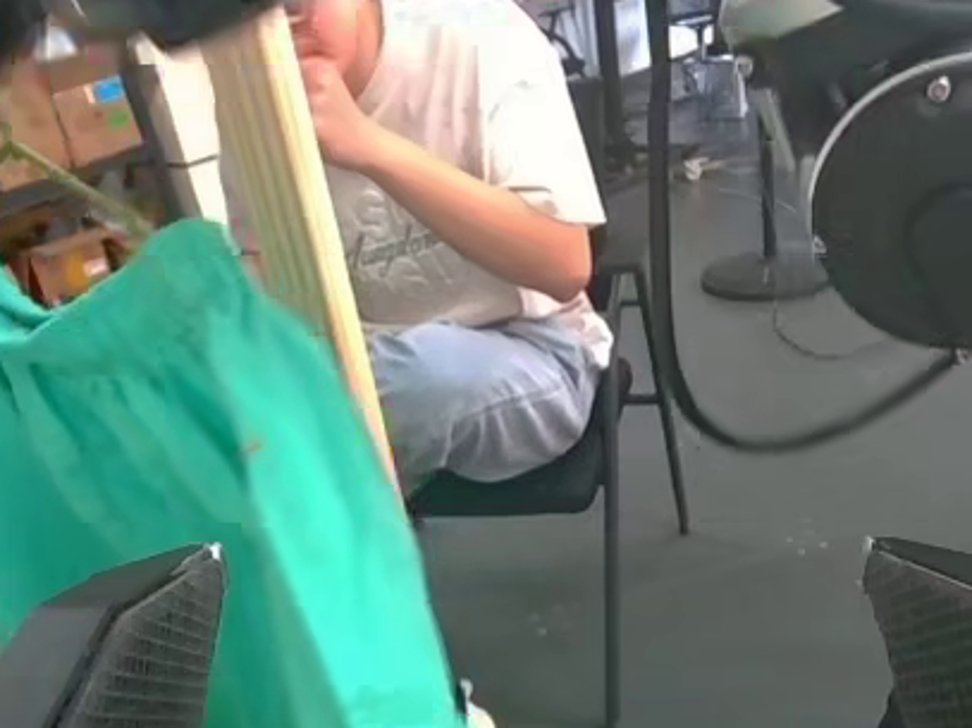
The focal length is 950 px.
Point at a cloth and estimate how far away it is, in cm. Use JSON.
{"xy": [488, 402], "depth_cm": 100.8}
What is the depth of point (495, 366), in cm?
101.0
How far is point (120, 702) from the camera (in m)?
0.076
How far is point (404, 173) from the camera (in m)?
0.921
